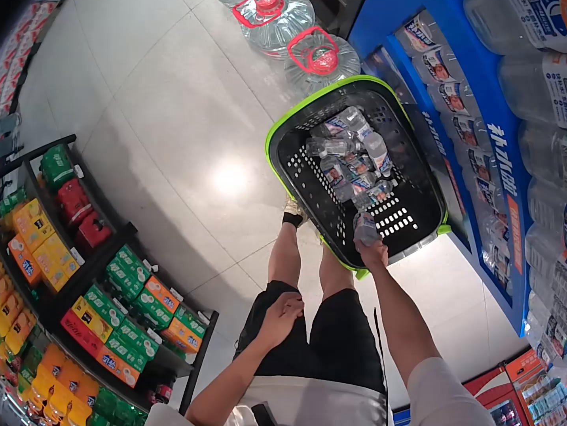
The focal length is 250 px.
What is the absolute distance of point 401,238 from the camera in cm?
71.1

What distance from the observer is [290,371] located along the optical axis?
0.423 metres

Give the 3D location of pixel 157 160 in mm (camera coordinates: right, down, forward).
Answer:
(-638, -268, 1088)

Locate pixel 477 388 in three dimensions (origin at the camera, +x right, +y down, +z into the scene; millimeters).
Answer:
(1928, 1799, 1410)

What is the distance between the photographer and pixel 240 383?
377 millimetres

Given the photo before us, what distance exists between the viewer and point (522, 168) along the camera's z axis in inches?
7.58

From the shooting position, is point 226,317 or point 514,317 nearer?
point 514,317

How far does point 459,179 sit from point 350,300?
430 millimetres

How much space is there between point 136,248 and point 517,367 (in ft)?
11.355

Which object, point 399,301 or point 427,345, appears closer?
point 427,345

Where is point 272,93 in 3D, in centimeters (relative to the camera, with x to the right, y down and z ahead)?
(-5.9, -48.5, 91.9)

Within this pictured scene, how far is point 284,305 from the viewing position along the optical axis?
0.473 metres

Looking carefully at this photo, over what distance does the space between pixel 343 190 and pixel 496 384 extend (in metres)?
2.522

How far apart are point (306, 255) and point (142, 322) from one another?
991 mm

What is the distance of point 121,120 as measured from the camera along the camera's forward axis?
1044 mm

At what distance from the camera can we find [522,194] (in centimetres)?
21.0

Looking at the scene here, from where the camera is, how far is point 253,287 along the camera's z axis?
4.454ft

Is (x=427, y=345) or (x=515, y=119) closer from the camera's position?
(x=515, y=119)

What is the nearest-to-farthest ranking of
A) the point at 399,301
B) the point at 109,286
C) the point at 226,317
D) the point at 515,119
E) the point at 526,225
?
1. the point at 515,119
2. the point at 526,225
3. the point at 399,301
4. the point at 109,286
5. the point at 226,317

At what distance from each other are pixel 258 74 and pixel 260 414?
108.0 cm

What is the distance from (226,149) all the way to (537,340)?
1.238 meters

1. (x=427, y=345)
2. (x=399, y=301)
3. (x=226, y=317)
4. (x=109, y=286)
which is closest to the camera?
(x=427, y=345)

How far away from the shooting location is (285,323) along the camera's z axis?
0.429 meters
